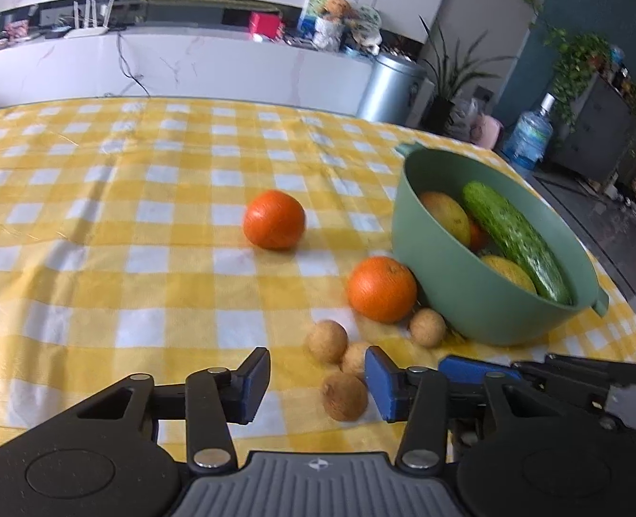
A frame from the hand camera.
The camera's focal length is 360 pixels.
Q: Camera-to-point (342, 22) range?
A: About 1520 mm.
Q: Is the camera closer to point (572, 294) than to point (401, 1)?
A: Yes.
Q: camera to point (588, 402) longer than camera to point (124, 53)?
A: No.
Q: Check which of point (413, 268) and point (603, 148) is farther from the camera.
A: Point (603, 148).
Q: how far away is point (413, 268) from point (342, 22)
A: About 1765 mm.
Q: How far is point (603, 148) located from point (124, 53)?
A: About 3580 mm.
